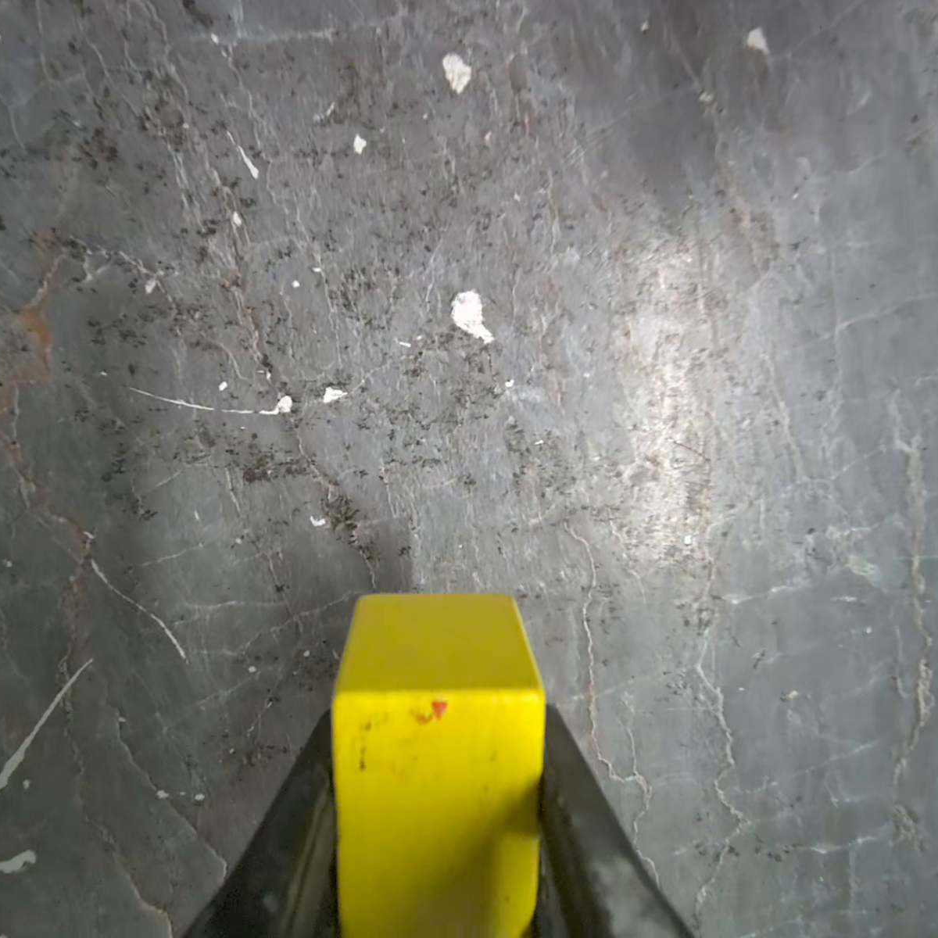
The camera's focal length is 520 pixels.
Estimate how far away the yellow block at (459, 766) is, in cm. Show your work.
Physical span ≈ 2.8 cm
Opposite edges: (334, 766), (541, 766)
Span in pixels = 541 − 334 = 207 px
Depth = focal length × physical span / span in pixels = 520 × 2.8 / 207 = 7.0 cm
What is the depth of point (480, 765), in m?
0.070
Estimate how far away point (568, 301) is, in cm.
12.8
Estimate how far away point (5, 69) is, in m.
0.117
